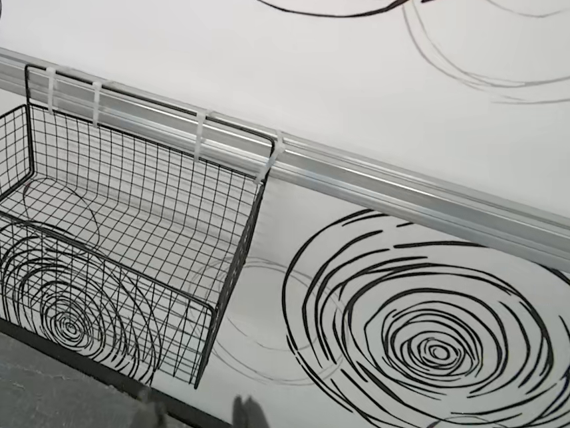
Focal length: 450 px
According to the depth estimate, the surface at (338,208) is 466 mm from the camera.
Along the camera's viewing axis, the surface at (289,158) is 400 mm out.
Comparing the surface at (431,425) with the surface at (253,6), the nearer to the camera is the surface at (253,6).
